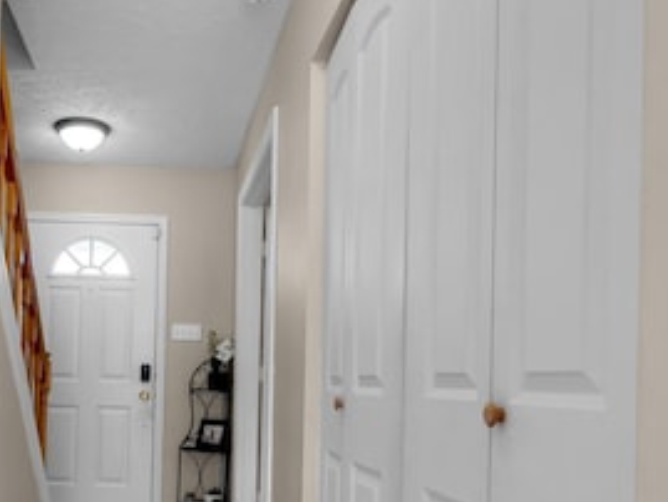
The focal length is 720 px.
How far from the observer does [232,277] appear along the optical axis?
5402 millimetres

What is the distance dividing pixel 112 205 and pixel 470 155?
4369 mm

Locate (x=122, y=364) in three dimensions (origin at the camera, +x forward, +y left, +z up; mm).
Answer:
(5106, 1571, -831)

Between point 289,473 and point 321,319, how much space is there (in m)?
0.68

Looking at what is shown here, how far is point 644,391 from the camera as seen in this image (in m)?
0.82

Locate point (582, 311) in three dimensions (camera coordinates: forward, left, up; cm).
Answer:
(97, -29, -8)

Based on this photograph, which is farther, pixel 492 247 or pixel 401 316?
pixel 401 316

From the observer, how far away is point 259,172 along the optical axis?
4083mm

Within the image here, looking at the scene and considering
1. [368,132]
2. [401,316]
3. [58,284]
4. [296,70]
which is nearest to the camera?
[401,316]

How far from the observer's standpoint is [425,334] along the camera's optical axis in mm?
1488

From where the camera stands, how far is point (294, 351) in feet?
8.79

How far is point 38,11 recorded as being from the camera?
314cm

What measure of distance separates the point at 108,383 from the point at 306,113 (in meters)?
3.21

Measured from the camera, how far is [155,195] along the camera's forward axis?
5.39 meters

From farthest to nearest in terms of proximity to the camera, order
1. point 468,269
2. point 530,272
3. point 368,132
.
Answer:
point 368,132 > point 468,269 > point 530,272

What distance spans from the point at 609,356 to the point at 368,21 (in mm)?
1395

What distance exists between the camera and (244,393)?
15.5 ft

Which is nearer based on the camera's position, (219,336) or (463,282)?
(463,282)

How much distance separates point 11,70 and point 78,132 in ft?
2.31

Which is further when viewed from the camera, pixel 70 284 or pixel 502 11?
pixel 70 284

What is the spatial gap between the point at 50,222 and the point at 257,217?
1.59 metres

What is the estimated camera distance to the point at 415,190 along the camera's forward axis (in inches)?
63.2

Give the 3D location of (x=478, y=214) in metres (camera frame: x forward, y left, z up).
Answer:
(1.29, -0.22, 0.05)
